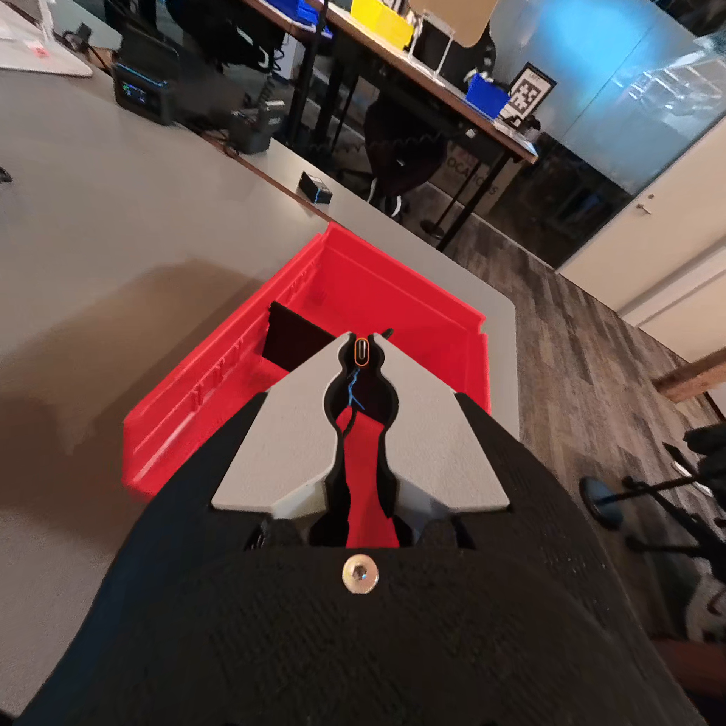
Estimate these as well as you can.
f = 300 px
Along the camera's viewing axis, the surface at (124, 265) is 31.2 cm out.
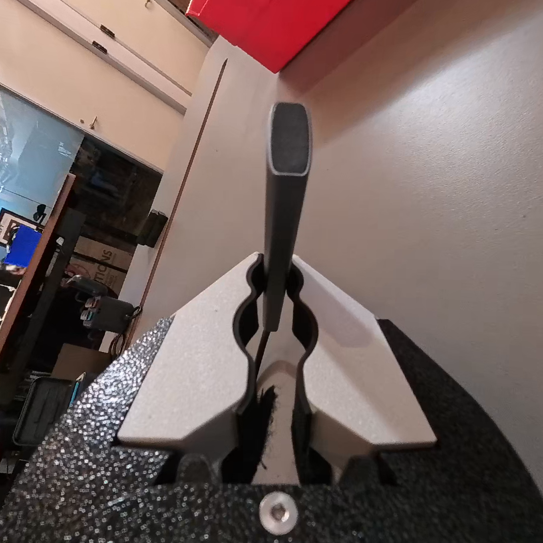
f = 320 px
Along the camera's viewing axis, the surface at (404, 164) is 17.7 cm out.
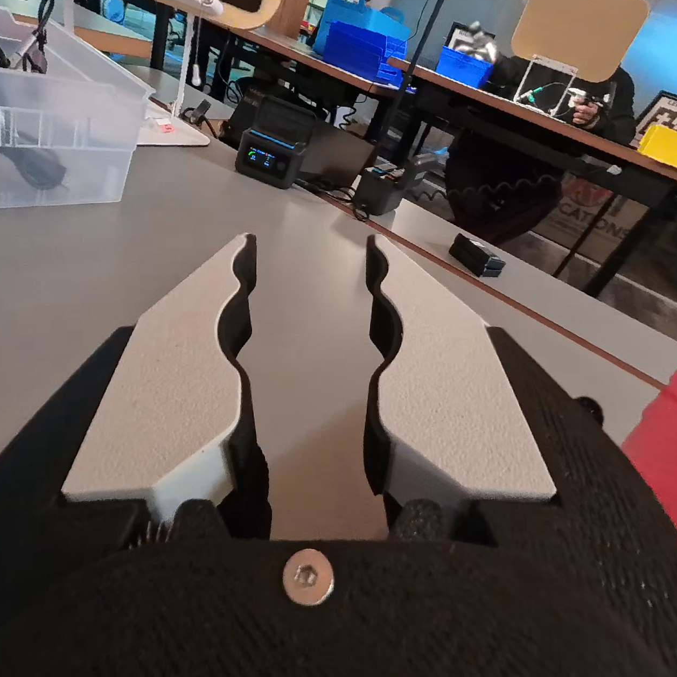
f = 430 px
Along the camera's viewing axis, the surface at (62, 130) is 27.8 cm out.
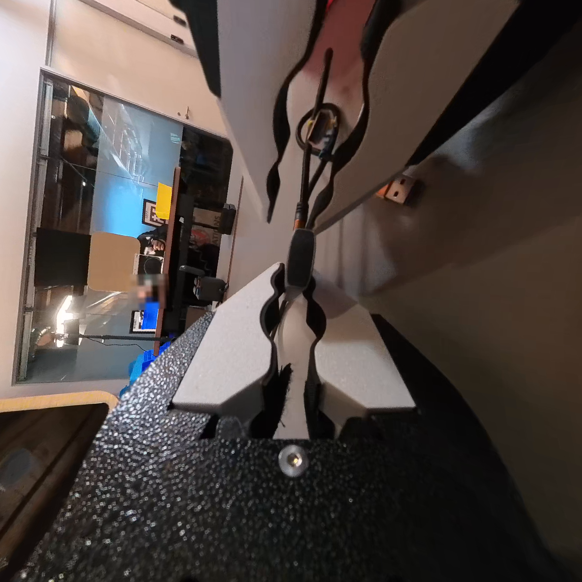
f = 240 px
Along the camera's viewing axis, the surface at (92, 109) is 306.1 cm out.
